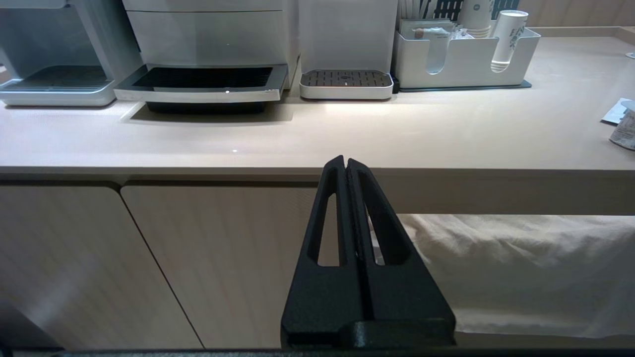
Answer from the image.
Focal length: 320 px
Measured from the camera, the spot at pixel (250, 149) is 51.1 centimeters away.
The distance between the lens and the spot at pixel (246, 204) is 51.2 centimeters.
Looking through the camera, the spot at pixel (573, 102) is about 63.0 centimeters away.
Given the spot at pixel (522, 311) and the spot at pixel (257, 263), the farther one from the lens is the spot at pixel (522, 311).
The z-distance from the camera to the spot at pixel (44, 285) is 71.0 centimeters.
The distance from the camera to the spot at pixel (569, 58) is 83.1 centimeters.
